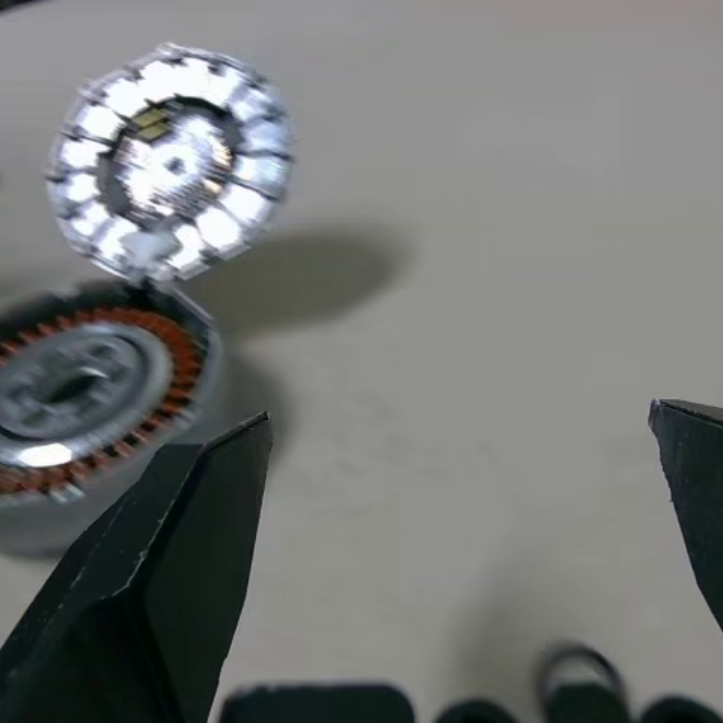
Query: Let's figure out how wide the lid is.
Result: 9.2cm.
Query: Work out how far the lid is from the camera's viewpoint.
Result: 21.4cm.
